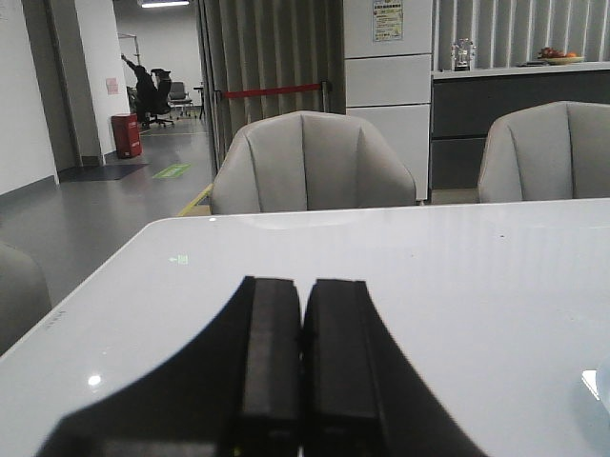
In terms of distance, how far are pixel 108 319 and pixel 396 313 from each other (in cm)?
33.8

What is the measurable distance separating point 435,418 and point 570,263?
65.5 centimetres

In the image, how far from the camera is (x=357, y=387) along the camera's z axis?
77 millimetres

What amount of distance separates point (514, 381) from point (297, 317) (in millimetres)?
380

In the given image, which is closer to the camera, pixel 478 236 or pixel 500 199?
pixel 478 236

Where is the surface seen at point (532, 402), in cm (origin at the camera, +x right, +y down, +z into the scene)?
(18.4, 15.9, 38.4)

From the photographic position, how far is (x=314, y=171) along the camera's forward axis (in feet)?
3.944

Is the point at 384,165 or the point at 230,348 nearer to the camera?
the point at 230,348

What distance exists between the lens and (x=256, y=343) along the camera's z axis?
89 mm

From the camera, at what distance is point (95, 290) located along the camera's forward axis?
631 millimetres

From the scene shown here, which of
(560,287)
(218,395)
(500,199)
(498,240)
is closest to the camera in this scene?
(218,395)

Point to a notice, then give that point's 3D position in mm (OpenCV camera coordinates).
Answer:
(388, 19), at (544, -1240, 3099)

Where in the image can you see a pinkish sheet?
[112, 86]

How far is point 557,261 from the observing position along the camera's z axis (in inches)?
25.20

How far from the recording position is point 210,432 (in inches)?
2.50

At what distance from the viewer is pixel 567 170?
3.529ft

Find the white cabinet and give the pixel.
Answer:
(388,95)

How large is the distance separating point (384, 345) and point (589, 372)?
0.419 meters

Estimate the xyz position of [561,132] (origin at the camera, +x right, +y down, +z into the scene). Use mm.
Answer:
(587, -171, 1081)

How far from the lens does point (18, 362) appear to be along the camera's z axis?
18.84 inches
